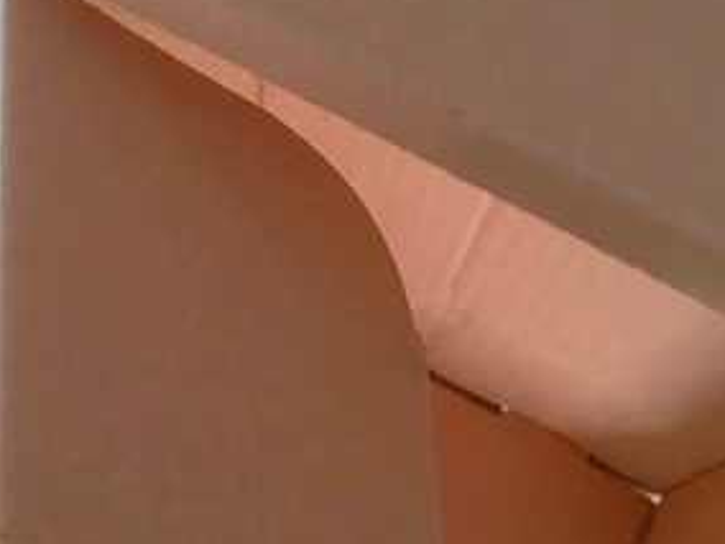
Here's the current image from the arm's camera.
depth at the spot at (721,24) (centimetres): 7.8
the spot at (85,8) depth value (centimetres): 8.2
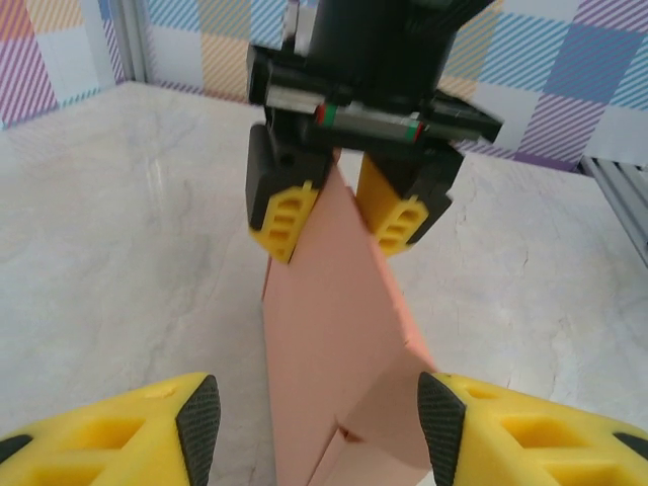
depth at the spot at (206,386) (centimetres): 8.4
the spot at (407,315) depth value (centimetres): 10.6
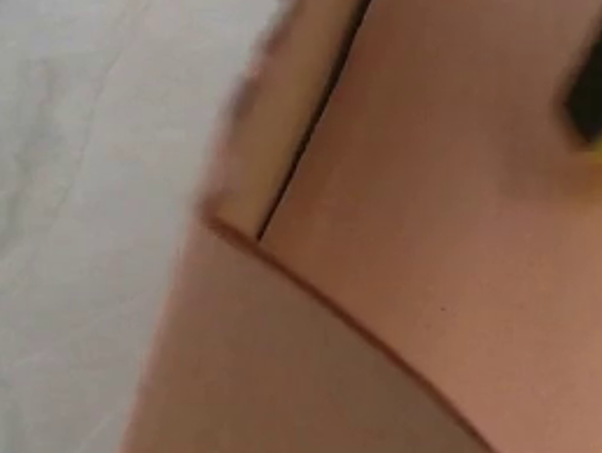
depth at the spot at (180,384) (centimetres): 7.4
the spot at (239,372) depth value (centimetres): 7.5
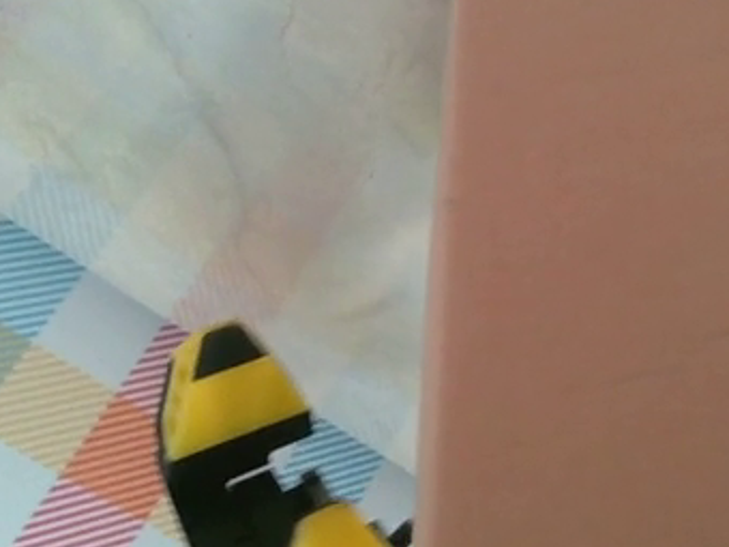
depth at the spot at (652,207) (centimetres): 8.3
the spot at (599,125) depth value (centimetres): 8.7
